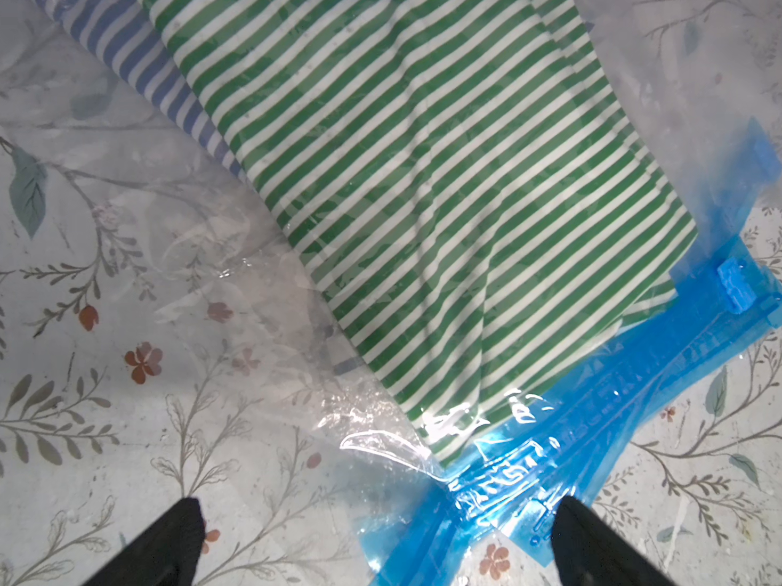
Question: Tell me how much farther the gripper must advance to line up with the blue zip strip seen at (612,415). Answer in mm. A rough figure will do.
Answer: 80

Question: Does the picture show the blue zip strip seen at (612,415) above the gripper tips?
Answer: yes

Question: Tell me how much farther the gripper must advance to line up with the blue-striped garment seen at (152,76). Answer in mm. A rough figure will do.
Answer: 148

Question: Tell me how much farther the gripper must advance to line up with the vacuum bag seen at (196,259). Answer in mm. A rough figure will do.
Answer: 106

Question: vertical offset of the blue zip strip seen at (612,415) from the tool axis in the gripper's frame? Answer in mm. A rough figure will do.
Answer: down by 40

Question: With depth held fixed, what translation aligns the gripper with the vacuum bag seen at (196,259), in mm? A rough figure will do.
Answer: left by 88 and up by 30

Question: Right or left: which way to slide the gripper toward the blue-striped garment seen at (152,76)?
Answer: left

